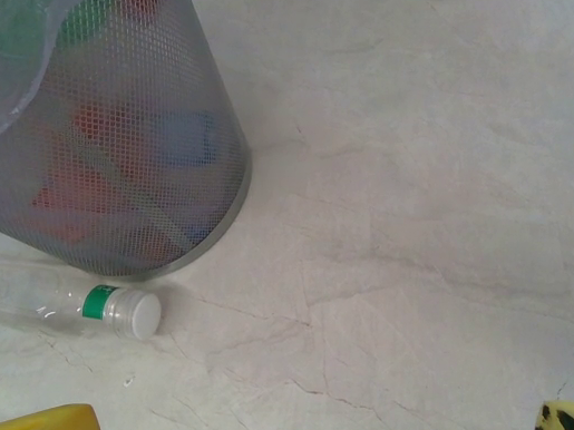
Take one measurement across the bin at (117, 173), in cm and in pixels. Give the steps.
Actual span: about 19.4 cm
Edge pixels: (52, 254), (204, 38)
Span in the image = sqrt((204 - 52)^2 + (254 - 38)^2) = 264 px
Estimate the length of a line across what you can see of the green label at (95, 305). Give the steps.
Actual span: about 2.9 cm
Edge pixels: (89, 318), (106, 285)
Span in the image = sqrt((106 - 89)^2 + (318 - 285)^2) = 37 px
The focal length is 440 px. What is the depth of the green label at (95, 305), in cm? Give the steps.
Depth = focal length * actual span / span in the image = 440 * 2.9 / 37 = 34.5 cm
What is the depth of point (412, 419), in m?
0.315
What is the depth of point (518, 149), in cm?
38.4
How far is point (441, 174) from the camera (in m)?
0.388
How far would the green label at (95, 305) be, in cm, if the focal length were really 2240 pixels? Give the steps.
Depth = focal length * actual span / span in the image = 2240 * 2.9 / 37 = 175.6 cm
